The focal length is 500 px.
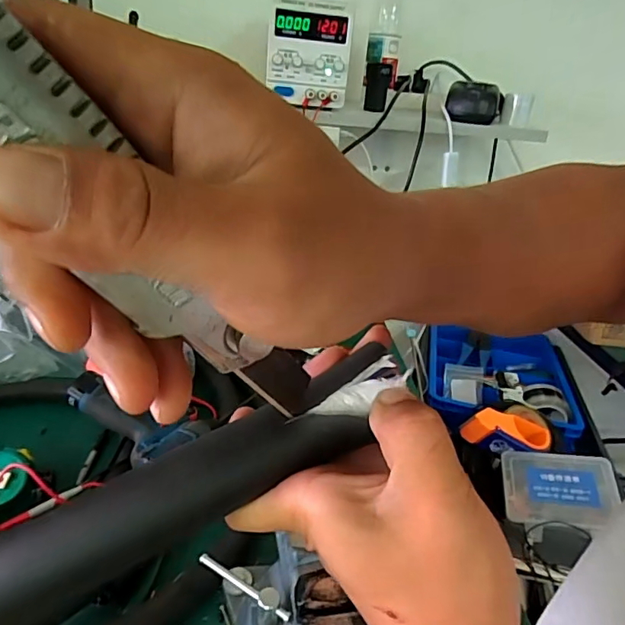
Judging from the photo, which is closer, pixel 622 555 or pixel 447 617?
pixel 447 617

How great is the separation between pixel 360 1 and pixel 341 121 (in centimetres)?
39.1

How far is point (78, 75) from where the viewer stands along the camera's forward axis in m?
0.110

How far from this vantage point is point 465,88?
0.843 m

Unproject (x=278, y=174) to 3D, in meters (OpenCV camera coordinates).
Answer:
(-0.008, -0.031, 0.111)

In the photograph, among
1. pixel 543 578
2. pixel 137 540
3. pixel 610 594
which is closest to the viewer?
pixel 137 540

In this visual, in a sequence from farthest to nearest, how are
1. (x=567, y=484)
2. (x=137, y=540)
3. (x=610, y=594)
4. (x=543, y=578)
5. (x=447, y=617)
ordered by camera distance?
(x=567, y=484) → (x=543, y=578) → (x=610, y=594) → (x=137, y=540) → (x=447, y=617)

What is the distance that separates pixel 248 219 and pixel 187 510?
13.2 cm

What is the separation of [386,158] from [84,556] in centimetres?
110.1

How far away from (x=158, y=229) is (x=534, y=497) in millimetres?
833

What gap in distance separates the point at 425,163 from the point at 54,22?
1122 millimetres

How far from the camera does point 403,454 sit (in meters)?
0.171

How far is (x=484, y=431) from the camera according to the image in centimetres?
84.0

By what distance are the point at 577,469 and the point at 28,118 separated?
0.892 m

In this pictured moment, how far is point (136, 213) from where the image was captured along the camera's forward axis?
0.098m

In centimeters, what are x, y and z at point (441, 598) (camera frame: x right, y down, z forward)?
(4.2, 9.2, 16.0)

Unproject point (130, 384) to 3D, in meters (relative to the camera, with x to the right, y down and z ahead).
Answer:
(-0.048, 0.019, 0.131)

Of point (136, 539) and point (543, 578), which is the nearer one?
point (136, 539)

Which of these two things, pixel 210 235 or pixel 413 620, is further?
pixel 413 620

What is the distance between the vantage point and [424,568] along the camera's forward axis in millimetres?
162

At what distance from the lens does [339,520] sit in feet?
0.563

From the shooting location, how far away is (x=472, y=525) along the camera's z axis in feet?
0.529

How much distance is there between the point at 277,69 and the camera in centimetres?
76.6
